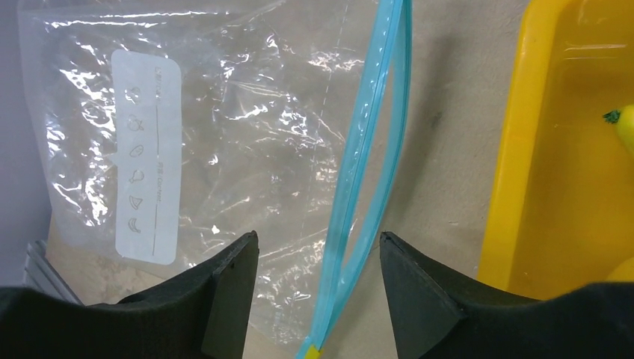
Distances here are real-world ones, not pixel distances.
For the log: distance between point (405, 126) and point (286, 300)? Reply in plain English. Point (286, 300) lies at a distance from point (405, 126) of about 16.5 cm.
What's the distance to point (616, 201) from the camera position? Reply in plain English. Point (616, 201) is at a depth of 15.5 cm.
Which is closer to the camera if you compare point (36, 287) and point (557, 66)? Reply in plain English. Point (36, 287) and point (557, 66) differ in depth, and the closer of them is point (557, 66).
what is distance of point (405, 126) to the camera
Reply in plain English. Point (405, 126) lies at roughly 19.0 cm from the camera.
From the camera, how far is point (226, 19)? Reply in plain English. The distance from the camera to point (226, 19) is 28.2 cm.
